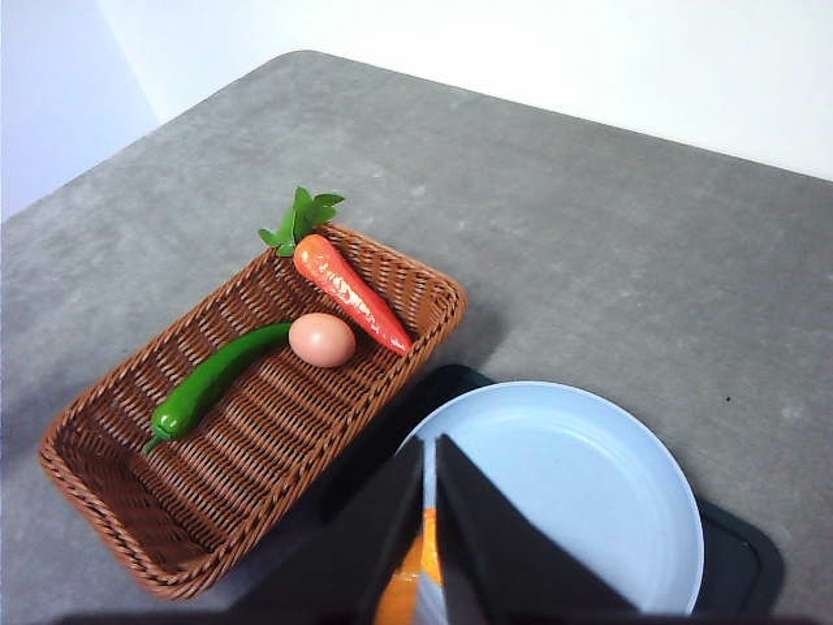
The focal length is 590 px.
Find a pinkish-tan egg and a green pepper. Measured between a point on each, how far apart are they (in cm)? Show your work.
Pinkish-tan egg: at (322, 337), depth ~ 46.7 cm
Green pepper: at (214, 378), depth ~ 47.0 cm
Gap in the image plane ~ 9.3 cm
Depth gap = 47.0 - 46.7 = 0.3 cm
Total distance = sqrt(gap in the image plane**2 + depth gap**2) = sqrt(9.3**2 + 0.3**2) = 9.3 cm
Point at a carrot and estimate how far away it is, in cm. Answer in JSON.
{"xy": [352, 292], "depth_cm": 49.6}
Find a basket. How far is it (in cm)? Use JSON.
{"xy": [259, 470], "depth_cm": 44.0}
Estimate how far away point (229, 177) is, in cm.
73.7
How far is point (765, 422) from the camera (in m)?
0.420
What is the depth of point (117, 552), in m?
0.355
